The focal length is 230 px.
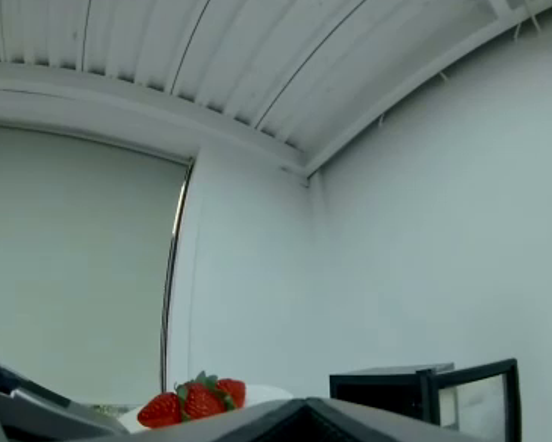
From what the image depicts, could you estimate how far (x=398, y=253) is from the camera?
1189 millimetres

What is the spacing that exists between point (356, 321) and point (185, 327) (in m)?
0.992

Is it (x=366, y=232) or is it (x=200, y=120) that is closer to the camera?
(x=366, y=232)

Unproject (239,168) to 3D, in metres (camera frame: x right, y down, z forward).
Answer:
(-0.274, -0.396, 1.778)

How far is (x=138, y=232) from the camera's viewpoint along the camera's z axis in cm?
135.4

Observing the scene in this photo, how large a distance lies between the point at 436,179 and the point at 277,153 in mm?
1244

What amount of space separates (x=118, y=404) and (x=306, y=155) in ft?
7.357

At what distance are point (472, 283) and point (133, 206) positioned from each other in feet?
6.380

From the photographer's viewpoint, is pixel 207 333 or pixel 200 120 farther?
pixel 200 120

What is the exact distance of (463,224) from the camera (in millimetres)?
928

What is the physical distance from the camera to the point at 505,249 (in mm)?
715

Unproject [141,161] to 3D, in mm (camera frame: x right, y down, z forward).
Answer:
(-951, -454, 1582)

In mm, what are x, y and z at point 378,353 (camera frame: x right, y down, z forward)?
(571, 722, 1040)

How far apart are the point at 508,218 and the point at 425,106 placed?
0.984m

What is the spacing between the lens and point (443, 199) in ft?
3.497

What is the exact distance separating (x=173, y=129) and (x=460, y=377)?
6.684 feet

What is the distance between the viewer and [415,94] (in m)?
1.478

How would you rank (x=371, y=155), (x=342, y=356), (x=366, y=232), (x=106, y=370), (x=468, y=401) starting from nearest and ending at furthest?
1. (x=468, y=401)
2. (x=106, y=370)
3. (x=342, y=356)
4. (x=366, y=232)
5. (x=371, y=155)

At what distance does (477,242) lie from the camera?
840 mm

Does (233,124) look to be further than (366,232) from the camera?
Yes

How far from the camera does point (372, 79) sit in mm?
1545

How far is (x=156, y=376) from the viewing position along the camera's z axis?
100.5 centimetres

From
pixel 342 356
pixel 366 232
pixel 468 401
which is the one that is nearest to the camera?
pixel 468 401
